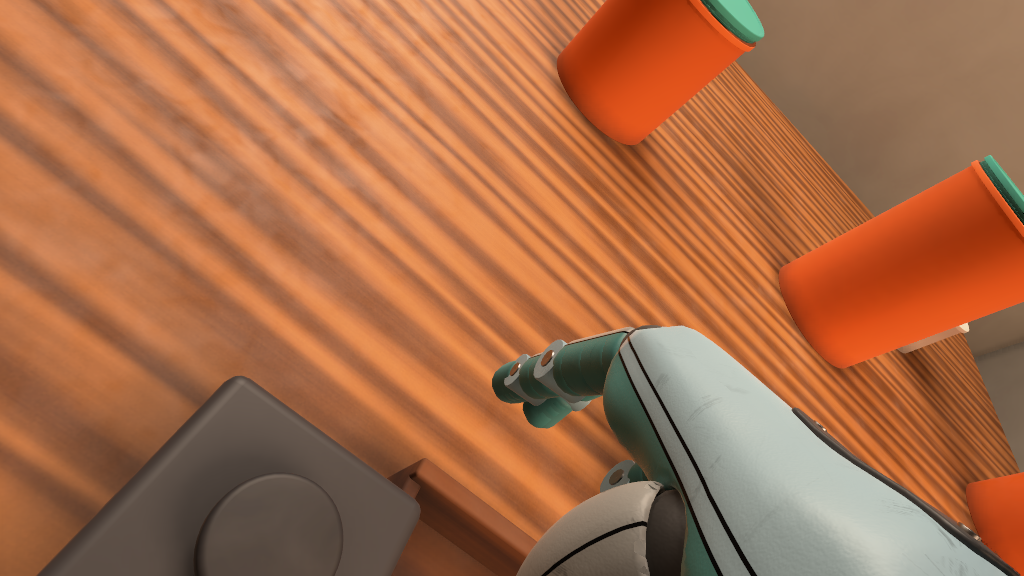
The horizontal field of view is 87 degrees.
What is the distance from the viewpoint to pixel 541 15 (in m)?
1.015

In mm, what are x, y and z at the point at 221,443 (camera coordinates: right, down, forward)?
(-161, 86, 301)

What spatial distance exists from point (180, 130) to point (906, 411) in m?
1.417

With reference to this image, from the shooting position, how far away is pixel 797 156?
1698mm

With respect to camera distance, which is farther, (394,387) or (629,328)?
(394,387)

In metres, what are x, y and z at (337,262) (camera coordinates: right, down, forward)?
(-0.155, -0.023, 0.483)

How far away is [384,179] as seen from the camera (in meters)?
0.566

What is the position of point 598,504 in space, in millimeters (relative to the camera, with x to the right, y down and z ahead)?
(16, 39, 98)

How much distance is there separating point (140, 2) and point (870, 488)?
0.629 m

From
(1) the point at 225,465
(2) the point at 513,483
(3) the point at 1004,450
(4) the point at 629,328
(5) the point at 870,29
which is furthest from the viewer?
(5) the point at 870,29

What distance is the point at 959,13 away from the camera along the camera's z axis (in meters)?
1.716

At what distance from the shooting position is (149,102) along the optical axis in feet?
1.463

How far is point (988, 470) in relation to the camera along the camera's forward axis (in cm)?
134.8

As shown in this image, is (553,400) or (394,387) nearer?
(553,400)

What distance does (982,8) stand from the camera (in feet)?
5.547

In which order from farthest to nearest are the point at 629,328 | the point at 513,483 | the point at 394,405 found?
the point at 513,483, the point at 394,405, the point at 629,328

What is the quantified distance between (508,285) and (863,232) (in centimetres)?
76.4

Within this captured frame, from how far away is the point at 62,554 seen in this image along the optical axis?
0.805 ft

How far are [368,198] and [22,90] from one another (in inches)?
10.33

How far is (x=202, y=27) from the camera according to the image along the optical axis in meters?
0.516

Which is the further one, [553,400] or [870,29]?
[870,29]

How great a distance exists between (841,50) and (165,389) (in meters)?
2.228

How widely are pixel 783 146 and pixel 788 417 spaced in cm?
179.3
